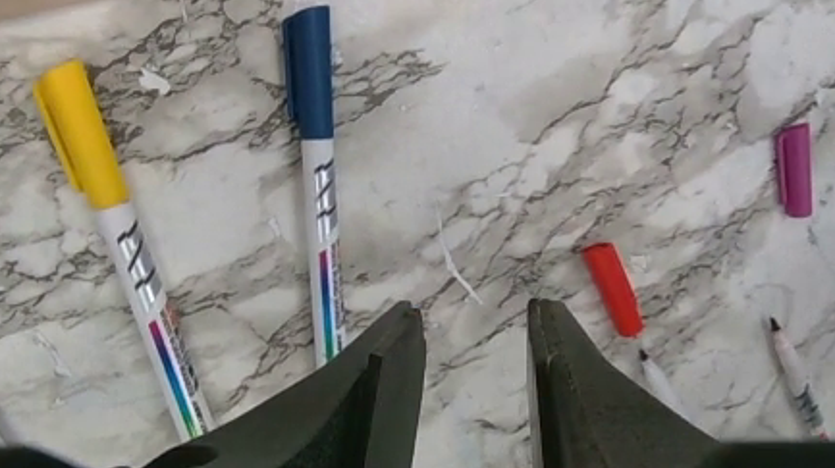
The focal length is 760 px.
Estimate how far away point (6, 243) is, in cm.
21.4
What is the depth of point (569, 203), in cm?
29.5
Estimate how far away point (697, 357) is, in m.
0.333
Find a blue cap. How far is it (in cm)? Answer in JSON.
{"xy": [307, 29], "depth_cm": 23.3}
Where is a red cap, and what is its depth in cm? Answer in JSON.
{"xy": [604, 260], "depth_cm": 29.4}
